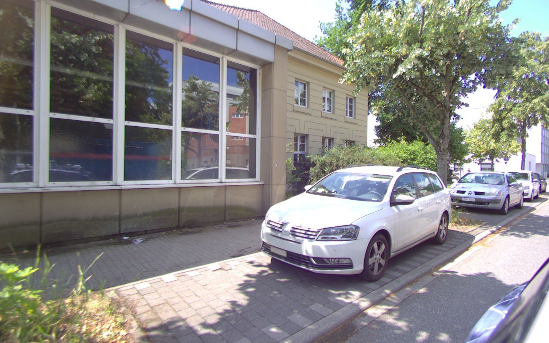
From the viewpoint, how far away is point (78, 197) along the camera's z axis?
500 centimetres

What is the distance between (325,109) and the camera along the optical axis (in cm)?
1889

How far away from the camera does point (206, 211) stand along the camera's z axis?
6628mm

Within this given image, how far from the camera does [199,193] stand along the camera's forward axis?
651 centimetres

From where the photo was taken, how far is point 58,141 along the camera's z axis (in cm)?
497

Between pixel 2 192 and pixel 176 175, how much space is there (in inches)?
138

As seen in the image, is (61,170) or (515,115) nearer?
(61,170)

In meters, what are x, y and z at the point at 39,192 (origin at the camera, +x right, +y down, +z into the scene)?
(-3.80, 0.39, 4.67)

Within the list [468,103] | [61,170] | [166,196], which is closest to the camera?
[61,170]

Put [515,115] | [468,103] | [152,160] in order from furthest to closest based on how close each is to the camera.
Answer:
[515,115] → [468,103] → [152,160]

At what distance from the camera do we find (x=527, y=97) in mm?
16245

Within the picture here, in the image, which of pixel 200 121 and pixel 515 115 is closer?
pixel 200 121

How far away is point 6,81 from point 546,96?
29.9m

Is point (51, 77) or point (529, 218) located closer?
point (51, 77)

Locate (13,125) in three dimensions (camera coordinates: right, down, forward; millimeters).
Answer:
(-4108, -650, 4539)

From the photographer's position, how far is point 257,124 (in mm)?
7859

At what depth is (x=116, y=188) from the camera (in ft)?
17.7

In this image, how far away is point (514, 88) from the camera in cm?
1694

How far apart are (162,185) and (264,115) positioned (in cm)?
326

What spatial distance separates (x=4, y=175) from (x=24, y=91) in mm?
16861

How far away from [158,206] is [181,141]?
2384mm

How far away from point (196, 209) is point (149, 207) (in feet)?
3.38

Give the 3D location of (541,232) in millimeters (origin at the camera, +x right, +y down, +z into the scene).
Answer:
(6501, 1484, 6803)
